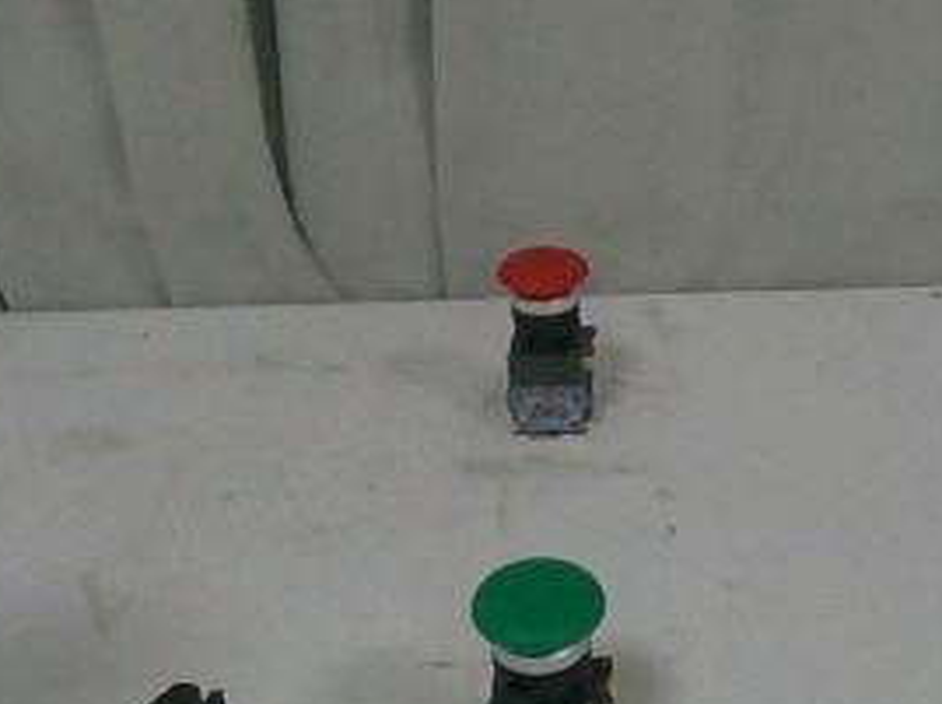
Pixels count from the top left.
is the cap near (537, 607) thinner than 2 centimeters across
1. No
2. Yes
1.

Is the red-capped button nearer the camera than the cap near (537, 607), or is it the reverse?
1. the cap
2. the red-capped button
1.

